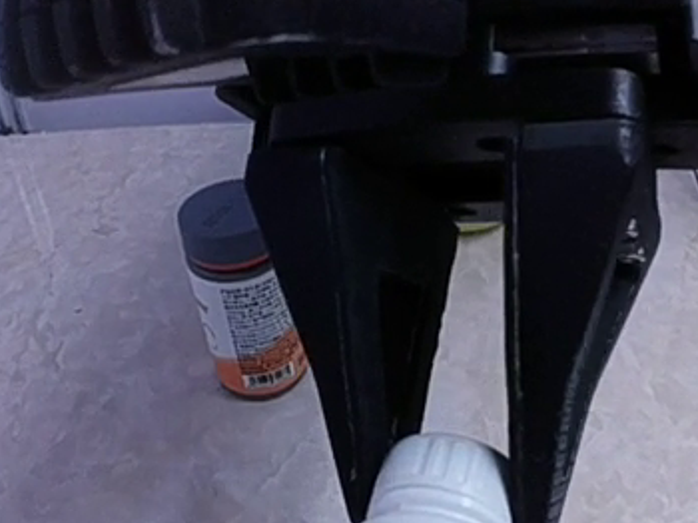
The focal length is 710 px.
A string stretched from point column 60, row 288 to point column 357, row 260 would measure 40.1 centimeters.
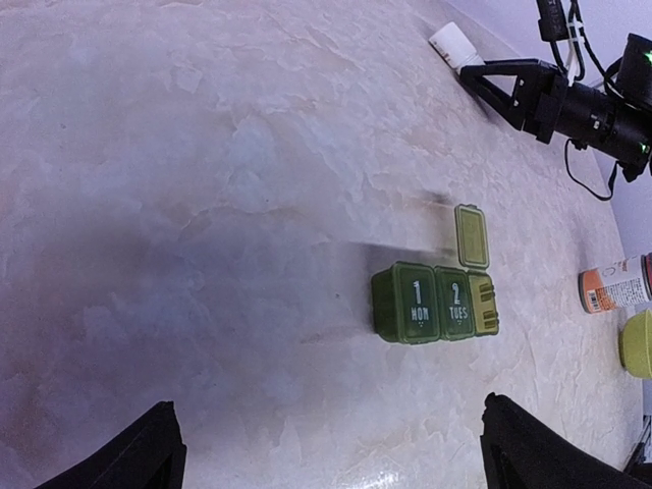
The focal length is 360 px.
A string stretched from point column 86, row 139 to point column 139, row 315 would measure 8.4 centimeters.
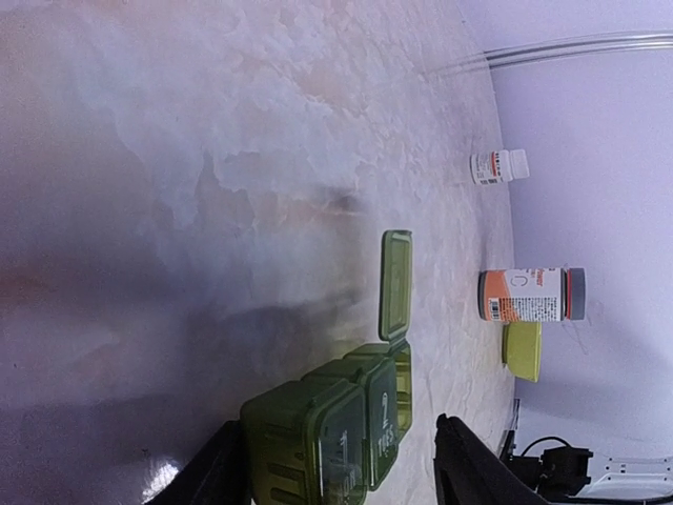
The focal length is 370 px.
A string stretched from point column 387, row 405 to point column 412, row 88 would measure 20.5 centimeters.
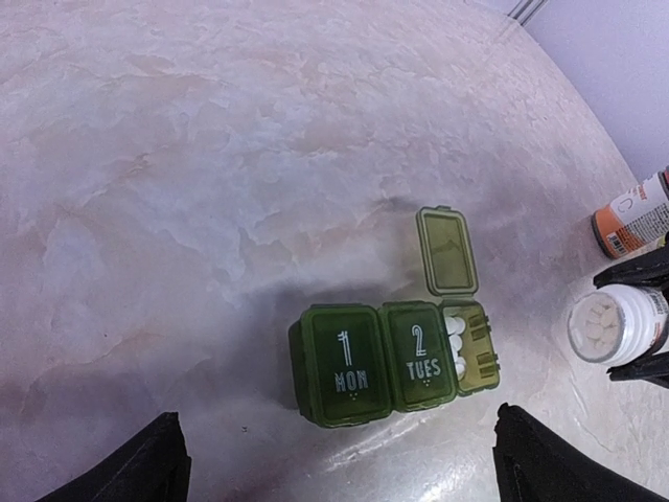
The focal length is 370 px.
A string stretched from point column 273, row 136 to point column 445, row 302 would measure 11.4 centimeters.
